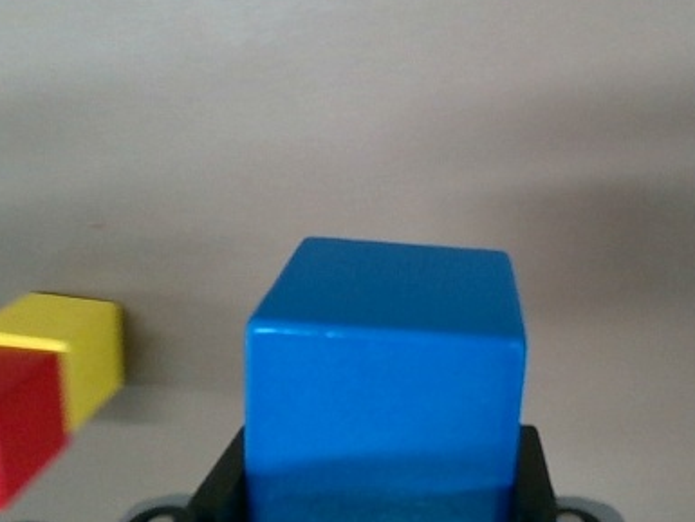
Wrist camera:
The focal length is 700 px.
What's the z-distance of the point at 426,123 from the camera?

32.2cm

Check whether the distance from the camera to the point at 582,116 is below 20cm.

no

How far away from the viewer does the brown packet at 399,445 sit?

not in this picture

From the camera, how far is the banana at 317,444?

not in view

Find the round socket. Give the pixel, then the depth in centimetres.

no round socket visible

